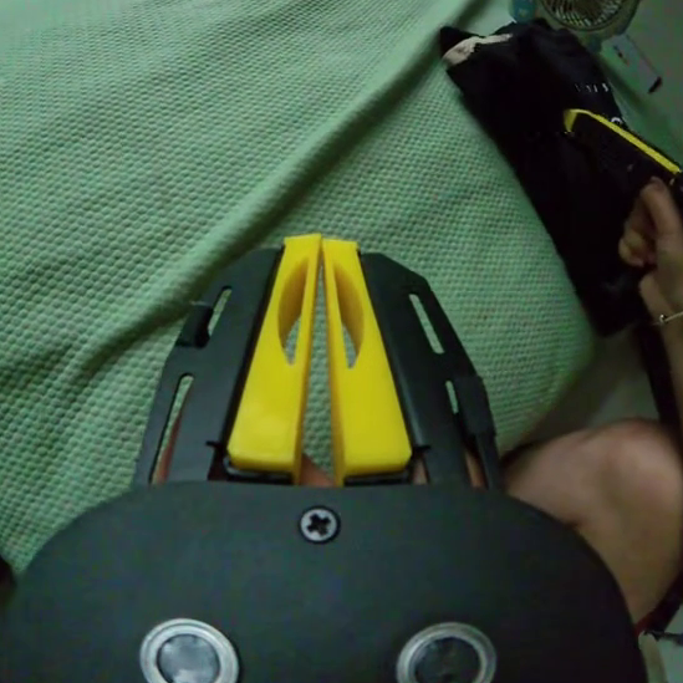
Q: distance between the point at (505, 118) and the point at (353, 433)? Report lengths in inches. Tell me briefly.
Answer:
As the crow flies, the point at (505, 118) to the point at (353, 433) is 12.5 inches.
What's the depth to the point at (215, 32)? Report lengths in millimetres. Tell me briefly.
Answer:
The distance between the lens and the point at (215, 32) is 205 millimetres.
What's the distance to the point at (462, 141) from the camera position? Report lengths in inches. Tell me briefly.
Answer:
From the viewpoint of this photo, the point at (462, 141) is 10.3 inches away.
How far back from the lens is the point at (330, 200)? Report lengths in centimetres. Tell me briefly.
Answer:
The point at (330, 200) is at a depth of 22.2 centimetres.
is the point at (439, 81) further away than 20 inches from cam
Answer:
No.
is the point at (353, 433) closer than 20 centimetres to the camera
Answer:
Yes.
